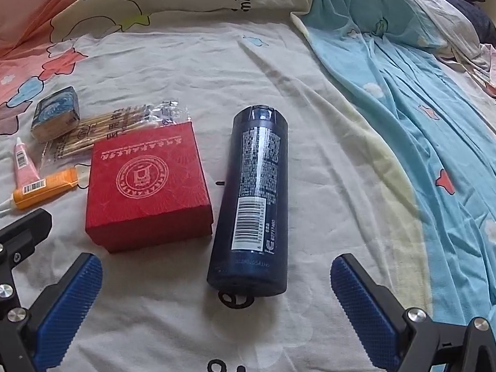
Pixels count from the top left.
Which of the dark blue bottle and the pink tube is the camera farther from? pink tube
Would you say the dark blue bottle is wider than 6 centimeters? nope
How far back from the lens is the red box? Give it in centimeters. 14.3
How far is the pink tube located at (24, 167) from the dark blue bottle located at (249, 255)? Give it in centimeters. 20.4
